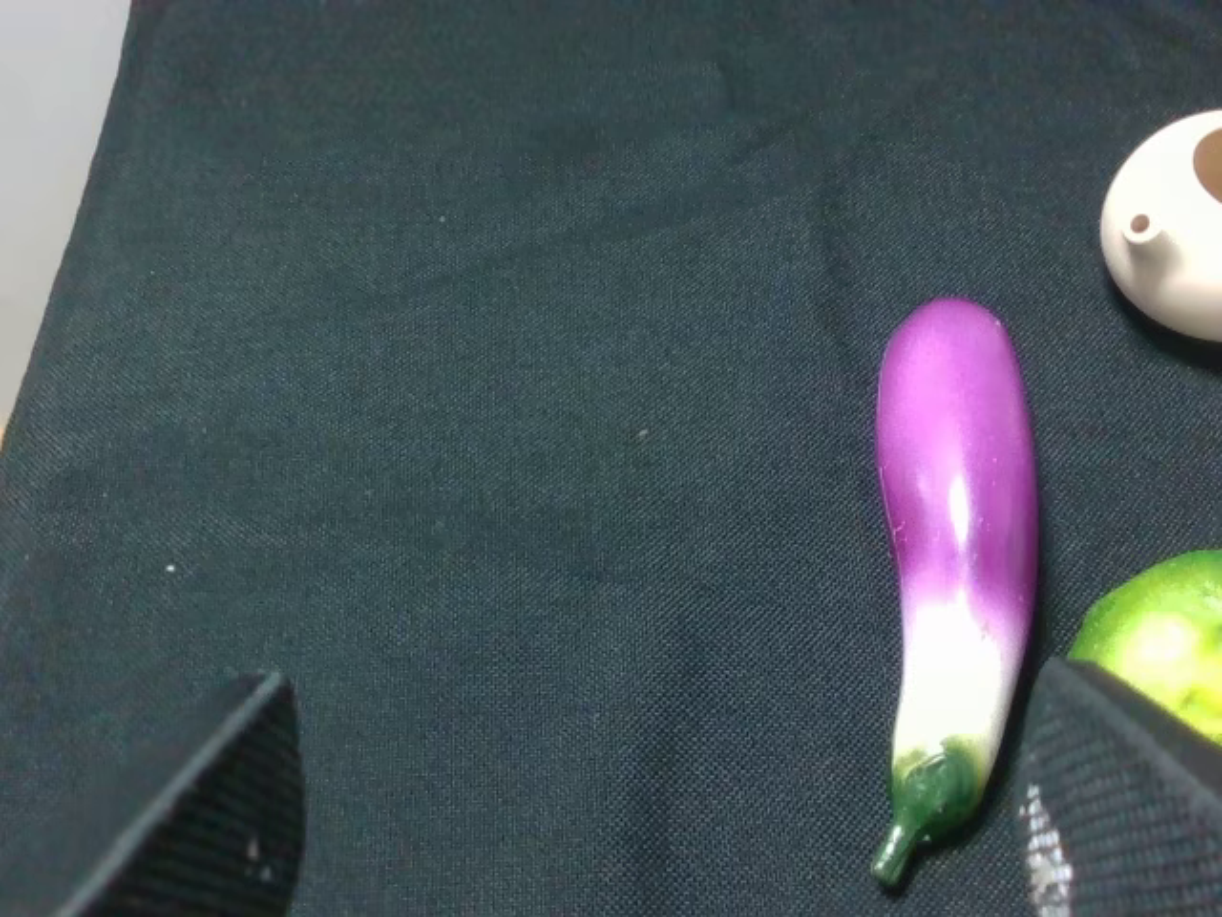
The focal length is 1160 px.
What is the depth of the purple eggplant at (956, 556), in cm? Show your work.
Actual size ~ 17.8 cm
Opposite edges: (954, 828), (958, 301)
Size in the image = sqrt((958 - 954)**2 + (828 - 301)**2) = 527 px
Distance from the camera = focal length * actual size / size in the image = 1160 * 17.8 / 527 = 39.2 cm
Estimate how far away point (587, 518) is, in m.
0.404
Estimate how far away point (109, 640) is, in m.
0.384
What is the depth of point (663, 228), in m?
0.473
